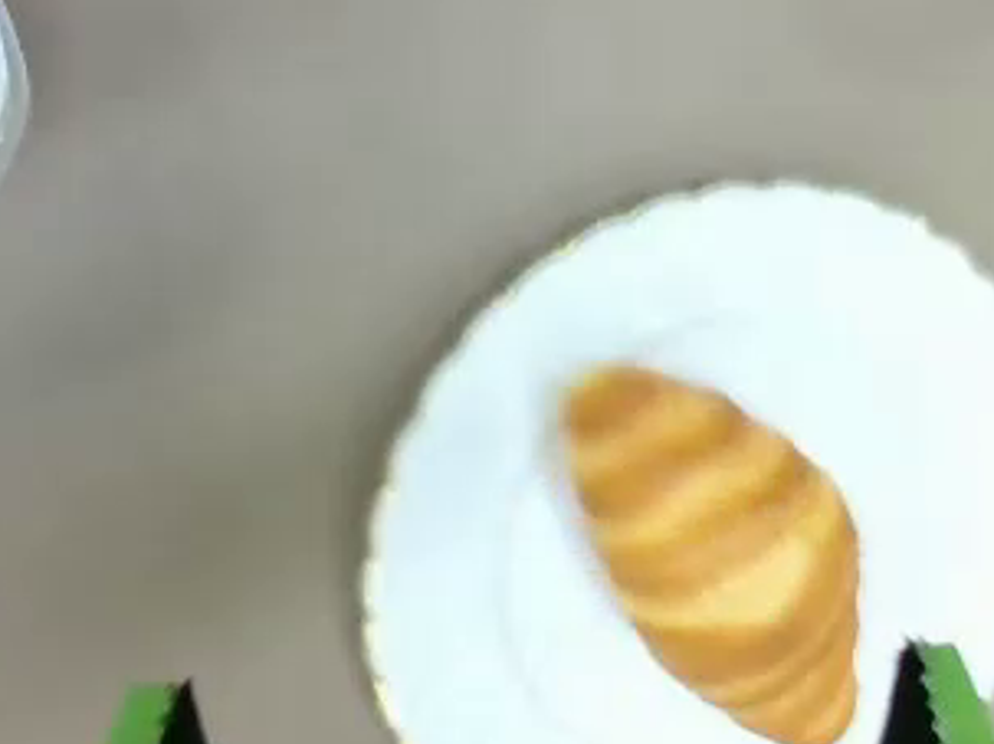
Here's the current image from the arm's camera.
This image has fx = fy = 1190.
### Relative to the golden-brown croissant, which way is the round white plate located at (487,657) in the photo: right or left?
Left

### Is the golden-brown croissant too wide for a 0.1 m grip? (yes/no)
No

